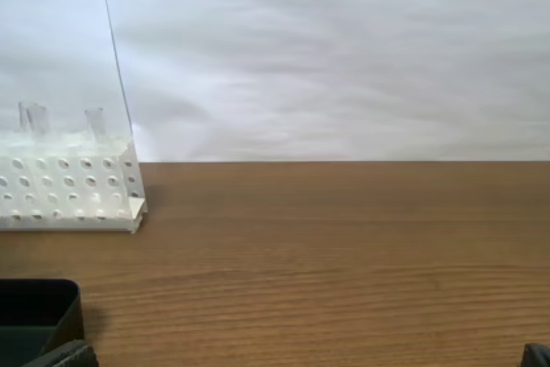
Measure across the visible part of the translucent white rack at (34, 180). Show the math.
Real size: about 12.8 cm
Edge pixels: (39, 106), (40, 228)
Size in pixels = sqrt((40 - 39)^2 + (228 - 106)^2) = 122 px
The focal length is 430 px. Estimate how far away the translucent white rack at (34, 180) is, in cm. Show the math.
Depth = focal length * real size / size in pixels = 430 * 12.8 / 122 = 45.1 cm
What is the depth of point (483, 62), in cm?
57.4
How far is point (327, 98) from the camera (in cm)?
58.8
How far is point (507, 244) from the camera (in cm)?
45.9
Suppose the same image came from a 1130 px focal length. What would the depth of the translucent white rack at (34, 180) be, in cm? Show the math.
Depth = focal length * real size / size in pixels = 1130 * 12.8 / 122 = 118.6 cm
